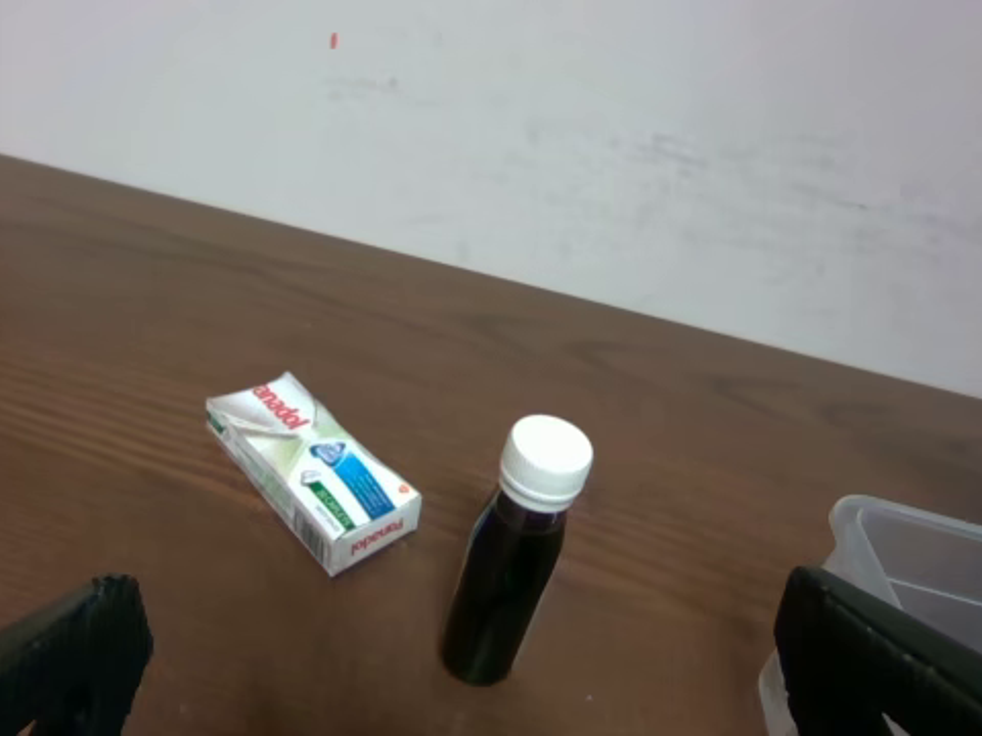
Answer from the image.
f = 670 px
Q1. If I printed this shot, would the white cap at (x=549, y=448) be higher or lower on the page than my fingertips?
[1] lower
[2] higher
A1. 2

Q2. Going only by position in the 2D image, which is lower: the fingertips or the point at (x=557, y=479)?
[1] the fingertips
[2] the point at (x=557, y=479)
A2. 1

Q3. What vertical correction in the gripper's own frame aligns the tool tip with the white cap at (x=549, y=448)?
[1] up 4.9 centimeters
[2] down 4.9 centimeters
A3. 2

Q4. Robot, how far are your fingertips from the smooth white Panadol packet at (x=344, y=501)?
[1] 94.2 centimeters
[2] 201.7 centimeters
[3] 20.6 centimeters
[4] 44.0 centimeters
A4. 3

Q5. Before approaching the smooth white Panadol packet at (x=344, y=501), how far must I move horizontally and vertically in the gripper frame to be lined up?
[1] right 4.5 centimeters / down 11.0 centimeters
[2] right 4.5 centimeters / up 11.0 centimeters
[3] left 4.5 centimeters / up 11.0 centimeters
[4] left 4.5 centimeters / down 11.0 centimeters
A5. 4

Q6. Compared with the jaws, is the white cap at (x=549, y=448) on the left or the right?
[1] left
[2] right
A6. 2

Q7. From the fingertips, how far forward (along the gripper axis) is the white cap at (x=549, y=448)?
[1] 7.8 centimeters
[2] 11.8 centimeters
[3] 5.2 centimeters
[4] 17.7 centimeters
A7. 2

